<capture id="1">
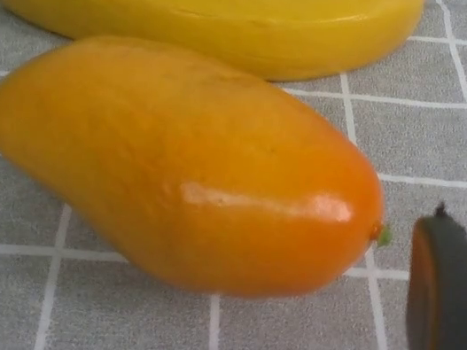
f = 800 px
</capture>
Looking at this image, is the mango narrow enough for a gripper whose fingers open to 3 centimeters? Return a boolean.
false
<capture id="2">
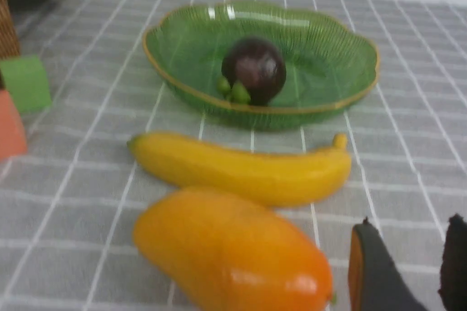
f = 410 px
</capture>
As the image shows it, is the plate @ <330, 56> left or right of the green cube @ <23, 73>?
right
